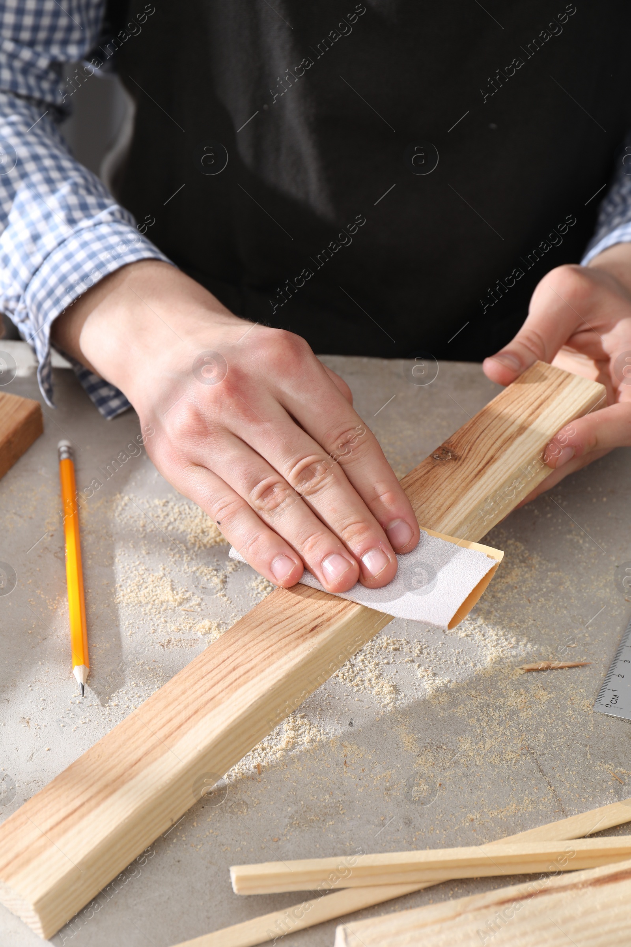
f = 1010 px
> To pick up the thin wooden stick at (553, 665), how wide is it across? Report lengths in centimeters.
roughly 0.4cm
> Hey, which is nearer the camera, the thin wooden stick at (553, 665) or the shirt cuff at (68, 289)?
the thin wooden stick
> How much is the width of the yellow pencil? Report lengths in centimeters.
roughly 0.8cm
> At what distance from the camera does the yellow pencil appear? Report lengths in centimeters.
roughly 53.3cm
